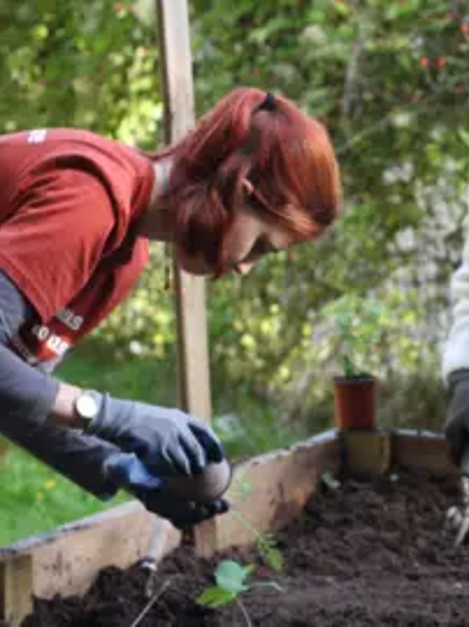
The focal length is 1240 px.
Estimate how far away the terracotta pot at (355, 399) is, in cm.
293.9
